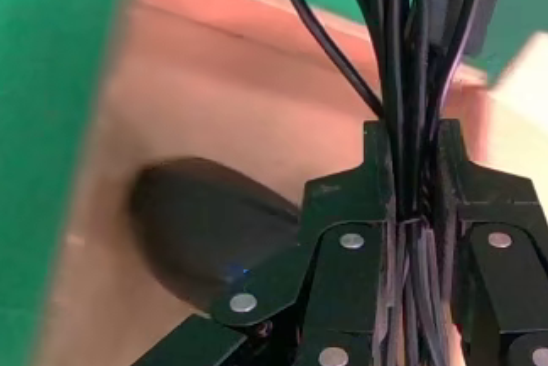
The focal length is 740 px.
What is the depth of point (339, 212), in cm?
12.2
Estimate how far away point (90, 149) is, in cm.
31.0
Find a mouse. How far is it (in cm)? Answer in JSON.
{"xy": [213, 222], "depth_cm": 30.1}
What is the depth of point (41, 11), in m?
0.306
